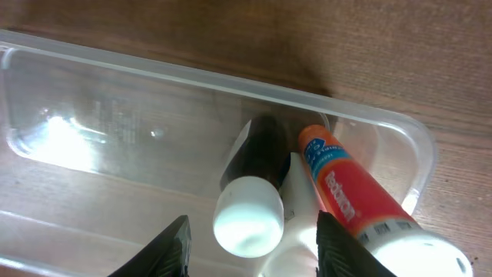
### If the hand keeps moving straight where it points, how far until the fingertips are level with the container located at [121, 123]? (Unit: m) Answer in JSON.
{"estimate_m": 0.133}

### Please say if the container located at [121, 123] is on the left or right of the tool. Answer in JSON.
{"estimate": "left"}

